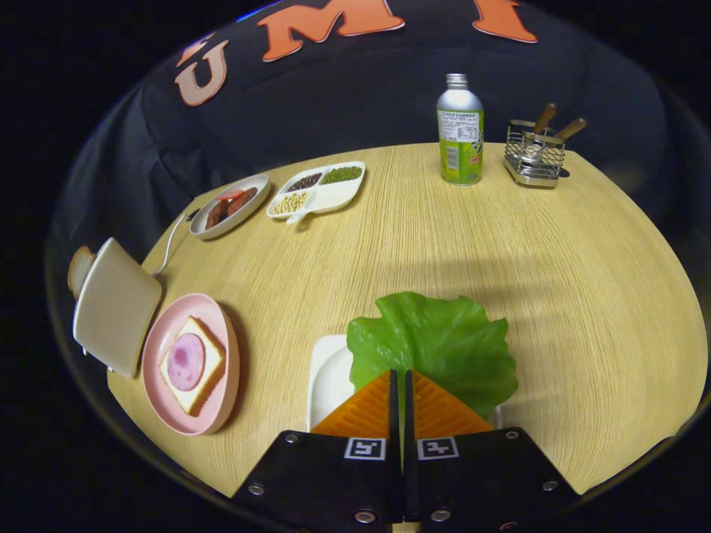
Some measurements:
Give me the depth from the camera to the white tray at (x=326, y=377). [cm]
17.6 cm.

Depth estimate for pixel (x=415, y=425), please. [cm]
7.9 cm.

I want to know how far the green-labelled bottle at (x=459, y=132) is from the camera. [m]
0.238 m.

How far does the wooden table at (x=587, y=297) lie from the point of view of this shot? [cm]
14.7 cm.

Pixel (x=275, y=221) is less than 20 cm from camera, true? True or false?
False.

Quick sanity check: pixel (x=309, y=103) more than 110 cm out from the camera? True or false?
False.

